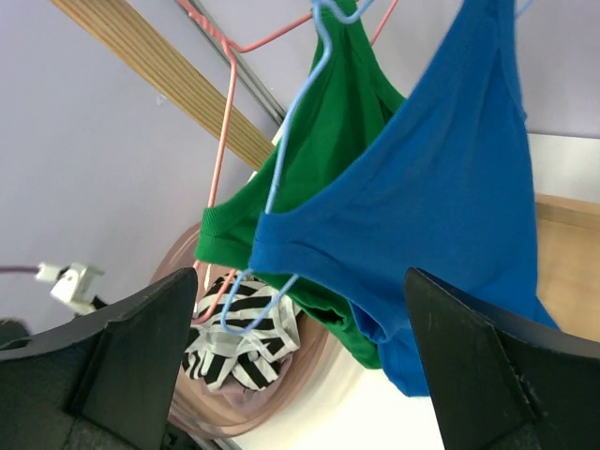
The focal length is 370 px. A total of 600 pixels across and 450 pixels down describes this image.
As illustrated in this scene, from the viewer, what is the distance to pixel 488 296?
1.674 feet

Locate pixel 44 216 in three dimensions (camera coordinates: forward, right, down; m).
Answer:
(0.660, -0.471, -0.024)

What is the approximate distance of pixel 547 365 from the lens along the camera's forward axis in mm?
63

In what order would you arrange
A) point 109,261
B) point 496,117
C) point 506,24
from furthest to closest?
1. point 109,261
2. point 496,117
3. point 506,24

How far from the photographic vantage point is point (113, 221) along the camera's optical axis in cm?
75.7

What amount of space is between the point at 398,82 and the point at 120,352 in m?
0.701

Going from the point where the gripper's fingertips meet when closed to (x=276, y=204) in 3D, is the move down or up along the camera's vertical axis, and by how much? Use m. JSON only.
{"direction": "up", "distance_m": 0.041}

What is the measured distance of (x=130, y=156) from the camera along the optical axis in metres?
0.747

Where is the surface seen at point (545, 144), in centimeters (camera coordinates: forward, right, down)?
(61.5, 40.9, -14.3)

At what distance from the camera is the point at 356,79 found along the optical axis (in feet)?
1.190

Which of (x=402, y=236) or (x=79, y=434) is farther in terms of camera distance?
(x=402, y=236)

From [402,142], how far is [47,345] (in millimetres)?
262

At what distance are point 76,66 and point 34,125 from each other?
0.412 feet

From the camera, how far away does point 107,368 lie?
8.2 cm

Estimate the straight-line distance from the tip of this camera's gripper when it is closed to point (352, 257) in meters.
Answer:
0.166

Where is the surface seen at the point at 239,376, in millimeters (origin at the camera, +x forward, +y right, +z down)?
(607, -107, 245)

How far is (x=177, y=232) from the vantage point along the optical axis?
0.877m

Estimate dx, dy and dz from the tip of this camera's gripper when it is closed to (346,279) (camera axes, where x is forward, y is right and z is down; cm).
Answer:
(17.4, 3.9, 2.5)

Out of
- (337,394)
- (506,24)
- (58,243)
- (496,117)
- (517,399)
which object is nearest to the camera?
(517,399)

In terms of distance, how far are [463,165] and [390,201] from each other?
9.4 cm

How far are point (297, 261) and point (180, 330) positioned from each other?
148mm

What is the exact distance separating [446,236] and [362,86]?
0.583ft

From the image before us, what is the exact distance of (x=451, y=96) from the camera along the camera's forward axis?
286mm

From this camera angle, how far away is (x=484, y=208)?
0.394 metres

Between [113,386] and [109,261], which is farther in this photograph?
[109,261]

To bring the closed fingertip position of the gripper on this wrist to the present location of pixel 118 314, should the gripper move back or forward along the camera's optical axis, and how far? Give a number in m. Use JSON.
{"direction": "back", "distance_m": 0.054}

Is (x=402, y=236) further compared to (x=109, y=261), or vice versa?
(x=109, y=261)
